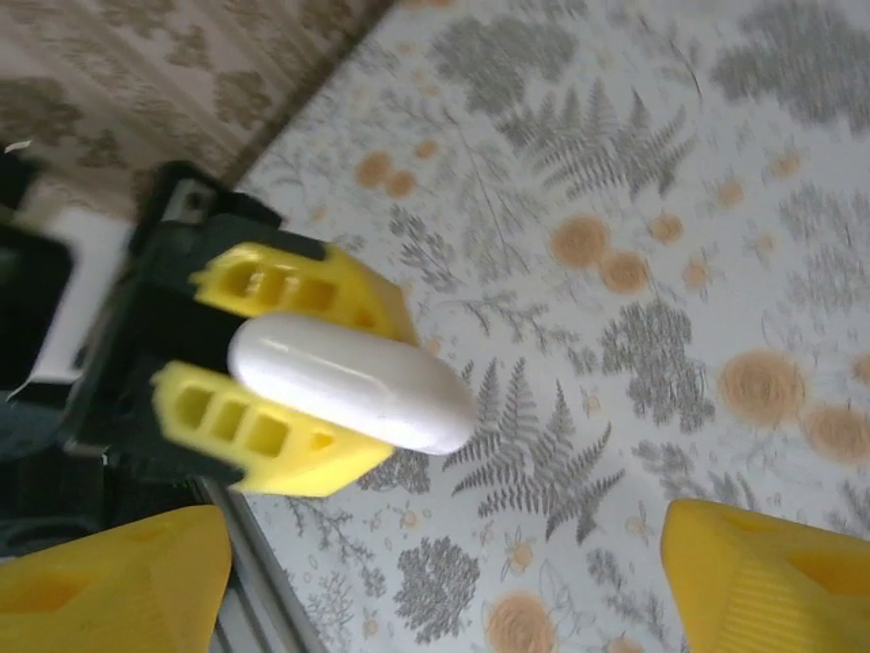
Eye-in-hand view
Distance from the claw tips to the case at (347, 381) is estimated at 4 centimeters.
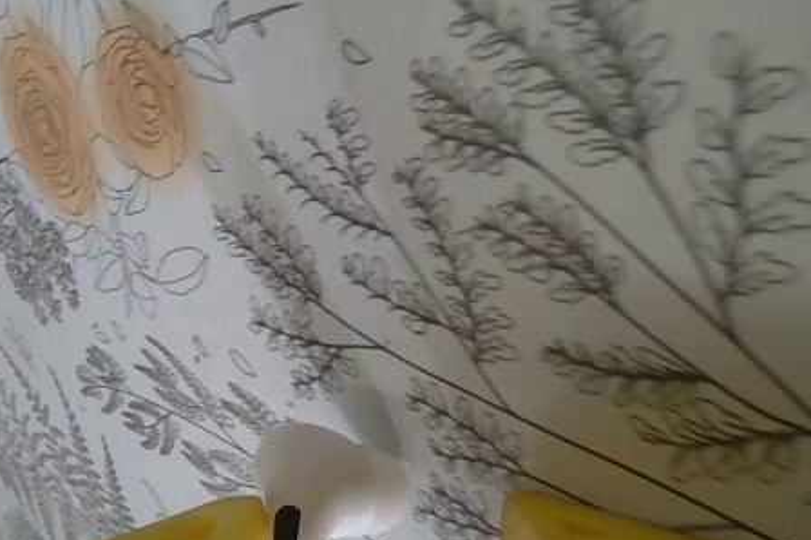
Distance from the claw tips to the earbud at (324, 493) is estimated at 1 centimeter.
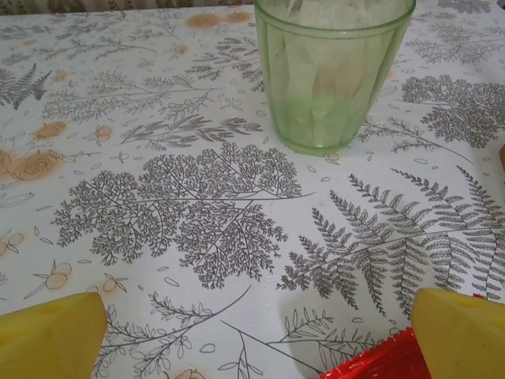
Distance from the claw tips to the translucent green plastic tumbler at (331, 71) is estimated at 12 centimeters.
